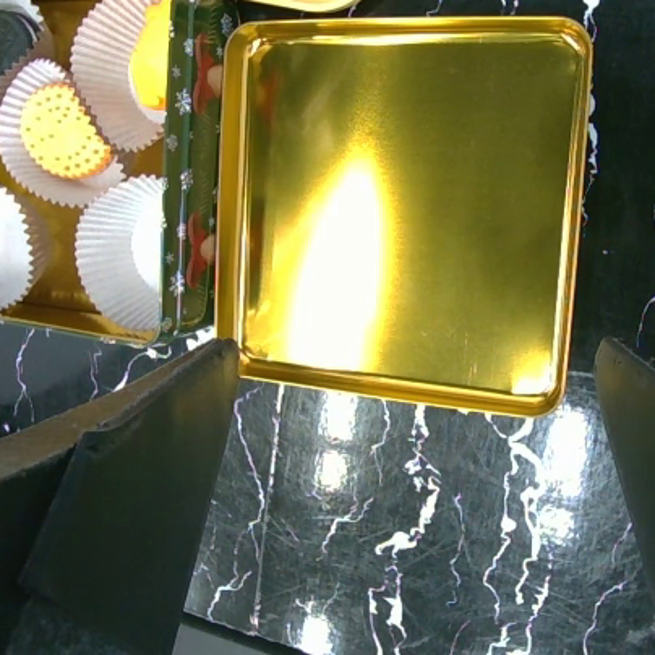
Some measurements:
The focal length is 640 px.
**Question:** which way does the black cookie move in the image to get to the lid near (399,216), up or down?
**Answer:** Down

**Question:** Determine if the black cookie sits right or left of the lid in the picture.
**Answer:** Left

